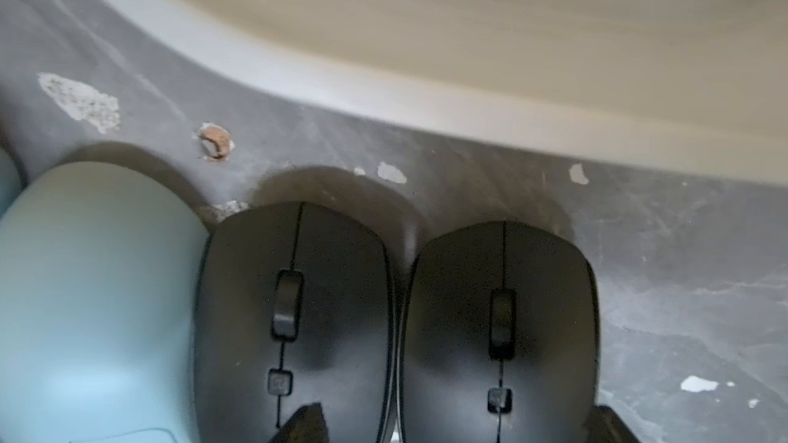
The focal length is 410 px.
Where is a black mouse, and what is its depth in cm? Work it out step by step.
Position in the image: (294, 312)
Endpoints: (195, 350), (394, 357)
Size in pixels = √((394 - 195)² + (357 - 350)²) = 199 px
Actual size ≈ 5.4 cm
Distance = focal length × actual size / size in pixels = 410 × 5.4 / 199 = 11.1 cm
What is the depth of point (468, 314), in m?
0.106
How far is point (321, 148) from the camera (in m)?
0.117
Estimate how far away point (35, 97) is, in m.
0.114
